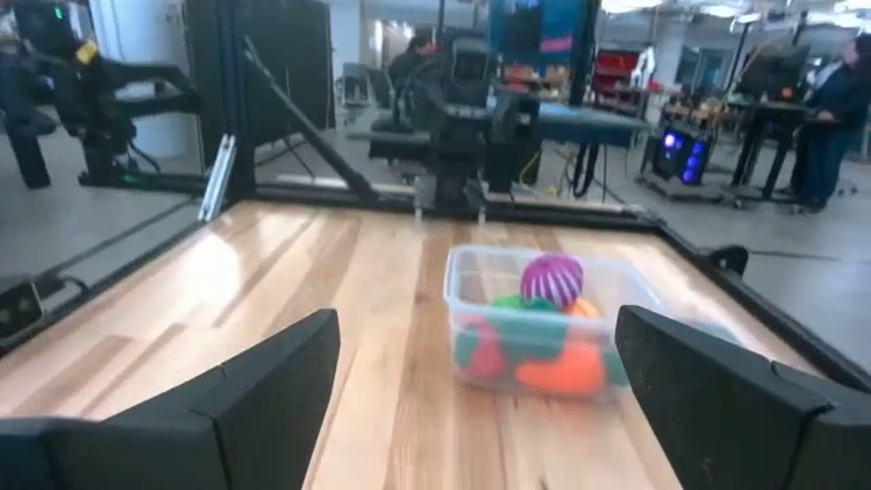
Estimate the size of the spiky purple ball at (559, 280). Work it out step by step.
Real span: about 5.2 cm
Edge pixels: (523, 270), (582, 287)
Span in pixels = sqrt((582 - 523)^2 + (287 - 270)^2) = 61 px
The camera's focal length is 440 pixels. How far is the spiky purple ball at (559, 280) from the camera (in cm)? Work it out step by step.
Depth = focal length * real span / span in pixels = 440 * 5.2 / 61 = 37.5 cm
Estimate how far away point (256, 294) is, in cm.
47.6
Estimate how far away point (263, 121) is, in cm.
73.5
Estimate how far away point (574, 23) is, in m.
0.95
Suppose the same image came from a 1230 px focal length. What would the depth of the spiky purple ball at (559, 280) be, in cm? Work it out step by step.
Depth = focal length * real span / span in pixels = 1230 * 5.2 / 61 = 104.9 cm
